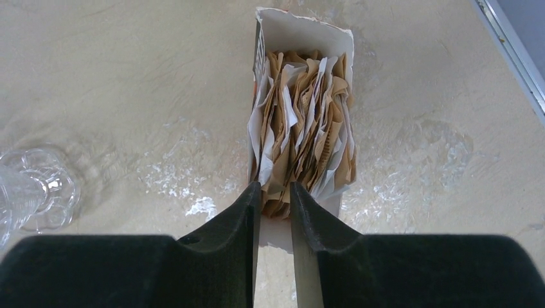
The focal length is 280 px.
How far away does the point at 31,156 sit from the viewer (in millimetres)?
302

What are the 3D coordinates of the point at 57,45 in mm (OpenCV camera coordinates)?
(-235, -121, 294)

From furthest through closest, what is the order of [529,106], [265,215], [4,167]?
[4,167]
[529,106]
[265,215]

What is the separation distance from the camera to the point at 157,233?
302mm

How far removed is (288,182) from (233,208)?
50 mm

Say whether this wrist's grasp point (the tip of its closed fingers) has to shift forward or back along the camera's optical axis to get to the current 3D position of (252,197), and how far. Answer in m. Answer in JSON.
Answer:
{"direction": "back", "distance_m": 0.032}

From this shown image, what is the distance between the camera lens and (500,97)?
283 mm

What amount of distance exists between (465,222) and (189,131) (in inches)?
12.11

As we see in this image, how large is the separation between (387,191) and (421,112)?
0.09 m

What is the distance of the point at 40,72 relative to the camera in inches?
11.66

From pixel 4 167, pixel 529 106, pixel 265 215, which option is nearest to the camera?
pixel 265 215

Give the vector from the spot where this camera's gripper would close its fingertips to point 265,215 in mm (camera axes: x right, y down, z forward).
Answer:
(-6, 18, 14)

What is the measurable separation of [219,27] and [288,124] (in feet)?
0.66

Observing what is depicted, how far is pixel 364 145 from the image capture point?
0.952 feet

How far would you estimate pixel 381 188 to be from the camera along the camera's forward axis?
0.29 metres

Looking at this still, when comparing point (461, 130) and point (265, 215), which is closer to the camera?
point (265, 215)

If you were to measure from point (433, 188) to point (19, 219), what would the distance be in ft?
1.48

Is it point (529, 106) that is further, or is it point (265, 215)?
point (529, 106)

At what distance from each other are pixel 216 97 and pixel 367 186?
0.18m

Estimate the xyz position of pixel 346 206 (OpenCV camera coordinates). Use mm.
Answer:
(73, 51, 295)

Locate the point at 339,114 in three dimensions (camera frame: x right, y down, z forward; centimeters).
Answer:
(3.2, -2.3, 14.4)

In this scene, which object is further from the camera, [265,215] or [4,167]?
[4,167]

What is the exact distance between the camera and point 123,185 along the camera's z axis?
0.30 m

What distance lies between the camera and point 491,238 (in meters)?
0.03

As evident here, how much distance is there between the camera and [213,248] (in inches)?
2.54

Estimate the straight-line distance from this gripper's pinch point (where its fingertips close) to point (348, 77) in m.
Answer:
0.07

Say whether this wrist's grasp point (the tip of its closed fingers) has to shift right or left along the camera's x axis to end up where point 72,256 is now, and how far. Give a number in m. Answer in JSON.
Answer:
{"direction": "left", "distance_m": 0.022}
